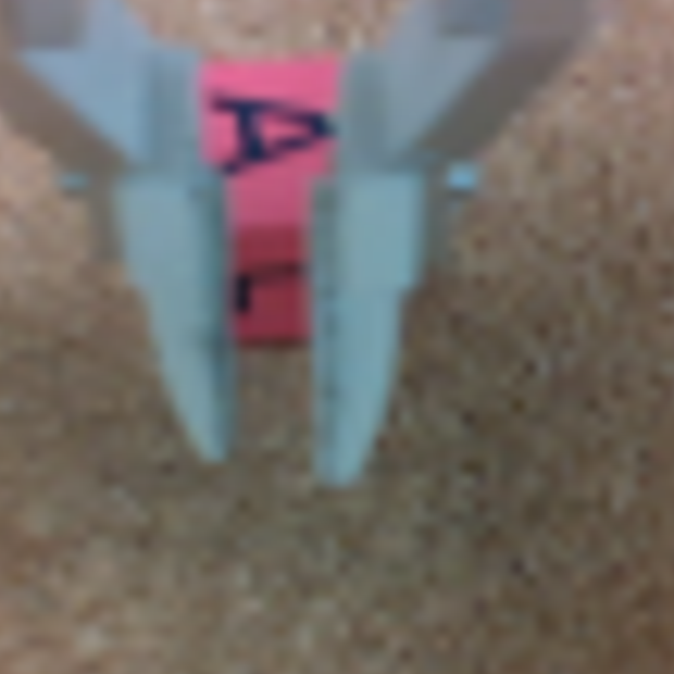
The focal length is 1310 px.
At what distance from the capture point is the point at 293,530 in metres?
0.215

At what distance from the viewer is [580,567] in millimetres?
215

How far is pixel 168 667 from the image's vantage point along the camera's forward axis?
20.1 cm

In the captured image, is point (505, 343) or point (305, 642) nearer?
point (305, 642)

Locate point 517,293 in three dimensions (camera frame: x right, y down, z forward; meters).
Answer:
(0.033, -0.008, 0.243)

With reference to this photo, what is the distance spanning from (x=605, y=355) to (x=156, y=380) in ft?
0.264

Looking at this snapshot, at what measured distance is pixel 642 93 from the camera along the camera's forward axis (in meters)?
0.273

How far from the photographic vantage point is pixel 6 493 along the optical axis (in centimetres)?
21.4

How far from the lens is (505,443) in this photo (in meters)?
0.226

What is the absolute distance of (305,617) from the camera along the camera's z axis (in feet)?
0.679

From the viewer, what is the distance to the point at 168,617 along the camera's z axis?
205 millimetres

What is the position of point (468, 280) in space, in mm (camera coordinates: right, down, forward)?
(24, -10, 244)

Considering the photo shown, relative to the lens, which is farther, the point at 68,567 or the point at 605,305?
the point at 605,305

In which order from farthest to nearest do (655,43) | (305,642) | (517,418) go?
(655,43), (517,418), (305,642)

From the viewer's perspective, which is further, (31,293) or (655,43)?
(655,43)

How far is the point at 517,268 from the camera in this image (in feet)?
0.808

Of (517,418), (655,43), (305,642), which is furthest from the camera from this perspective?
(655,43)

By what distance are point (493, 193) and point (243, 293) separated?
6.3 cm

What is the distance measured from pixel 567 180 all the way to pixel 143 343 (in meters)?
0.089

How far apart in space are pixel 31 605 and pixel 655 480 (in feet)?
0.347

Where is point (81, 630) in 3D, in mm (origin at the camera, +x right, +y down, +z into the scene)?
(-40, 46, 203)

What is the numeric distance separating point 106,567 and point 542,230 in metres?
0.104

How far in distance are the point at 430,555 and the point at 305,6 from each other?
0.409ft
